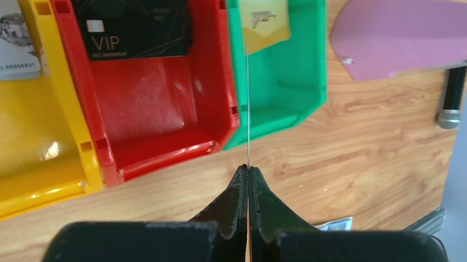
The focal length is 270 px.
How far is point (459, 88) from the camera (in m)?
0.649
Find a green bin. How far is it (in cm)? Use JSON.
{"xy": [288, 65], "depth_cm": 33.5}
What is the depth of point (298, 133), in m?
0.417
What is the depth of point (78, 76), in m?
0.175
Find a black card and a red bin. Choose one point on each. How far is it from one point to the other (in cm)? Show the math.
Black card: at (132, 17), depth ~ 22.2 cm
Red bin: at (158, 101), depth ~ 28.3 cm
Gap in the image plane ~ 6.1 cm
Depth gap = 28.3 - 22.2 = 6.1 cm
Straight-line distance = sqrt(gap in the image plane**2 + depth gap**2) = sqrt(6.1**2 + 6.1**2) = 8.6 cm
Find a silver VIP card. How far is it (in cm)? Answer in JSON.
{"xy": [9, 58], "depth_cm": 20.2}
